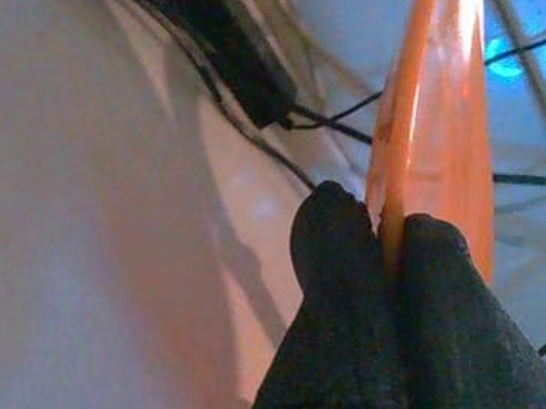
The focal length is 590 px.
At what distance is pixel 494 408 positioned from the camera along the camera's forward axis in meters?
0.058

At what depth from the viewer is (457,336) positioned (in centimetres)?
6.5

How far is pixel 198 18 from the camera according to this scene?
38.7 cm

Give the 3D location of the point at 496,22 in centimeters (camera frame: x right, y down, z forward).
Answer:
(15.9, -13.0, 40.4)

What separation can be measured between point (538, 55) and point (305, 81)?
171 millimetres

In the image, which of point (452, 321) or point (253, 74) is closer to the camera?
point (452, 321)

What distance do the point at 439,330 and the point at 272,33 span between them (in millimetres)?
395

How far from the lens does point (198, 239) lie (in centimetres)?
27.7

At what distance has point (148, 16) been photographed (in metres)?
0.346

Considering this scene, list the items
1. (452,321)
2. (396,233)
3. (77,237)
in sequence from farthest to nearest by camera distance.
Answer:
1. (77,237)
2. (396,233)
3. (452,321)

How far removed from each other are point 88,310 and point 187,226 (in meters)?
0.088

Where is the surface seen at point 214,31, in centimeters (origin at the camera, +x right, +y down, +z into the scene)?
(-3.8, -11.3, 39.2)

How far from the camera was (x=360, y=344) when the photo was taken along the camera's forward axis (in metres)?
0.064

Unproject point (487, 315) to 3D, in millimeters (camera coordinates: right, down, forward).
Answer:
(26, 13, 67)

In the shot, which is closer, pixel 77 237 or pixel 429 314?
pixel 429 314

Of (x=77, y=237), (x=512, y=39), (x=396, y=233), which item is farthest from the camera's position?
(x=512, y=39)

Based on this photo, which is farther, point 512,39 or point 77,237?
point 512,39

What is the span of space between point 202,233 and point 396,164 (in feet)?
0.659

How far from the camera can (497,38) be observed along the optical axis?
40.7 cm

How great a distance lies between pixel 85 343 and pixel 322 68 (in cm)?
31.0

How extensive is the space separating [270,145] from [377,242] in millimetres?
350

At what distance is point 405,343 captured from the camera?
0.070 metres

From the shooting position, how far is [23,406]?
0.500 ft
